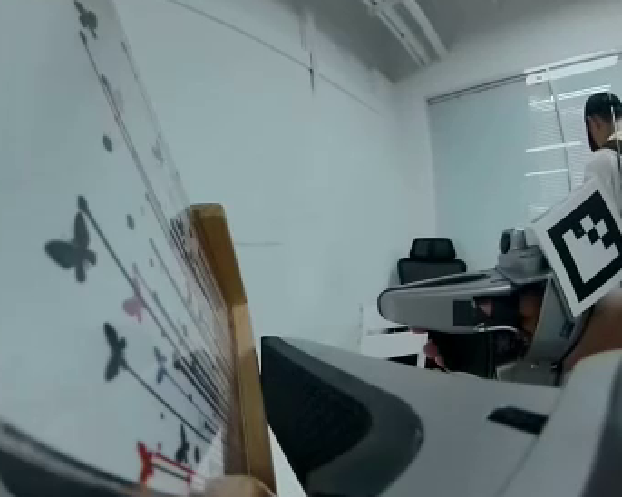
the point at x=401, y=153 observed depth - 258cm
depth to the point at x=361, y=236 - 200cm
camera depth of the point at x=392, y=222 - 243cm
depth of the point at x=388, y=156 - 239cm
